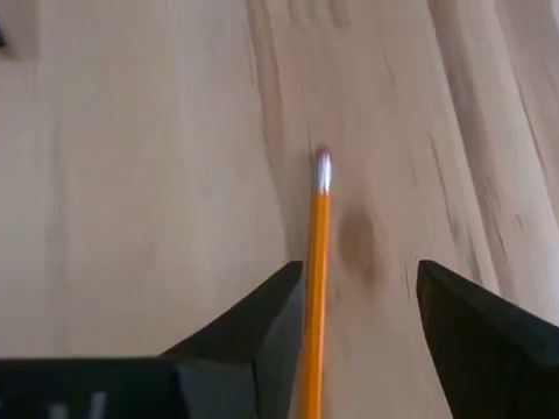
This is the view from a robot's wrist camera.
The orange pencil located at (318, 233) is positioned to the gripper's left.
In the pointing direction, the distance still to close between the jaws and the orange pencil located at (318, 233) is 4.5 cm.
